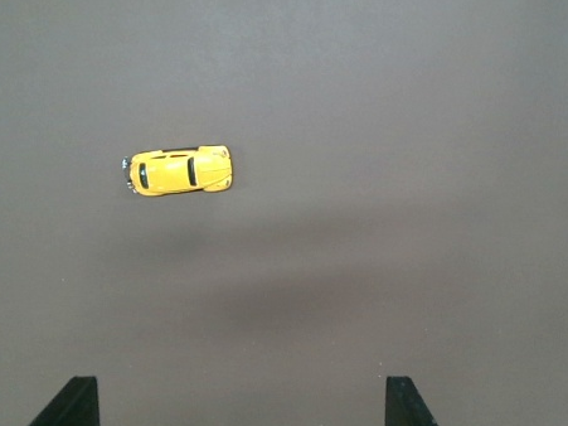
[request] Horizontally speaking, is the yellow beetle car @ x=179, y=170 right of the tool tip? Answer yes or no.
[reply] no
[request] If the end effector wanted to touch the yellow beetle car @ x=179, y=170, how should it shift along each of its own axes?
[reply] left 0.086 m, up 0.065 m, forward 0.333 m
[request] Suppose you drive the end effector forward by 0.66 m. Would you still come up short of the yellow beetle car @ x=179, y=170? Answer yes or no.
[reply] no
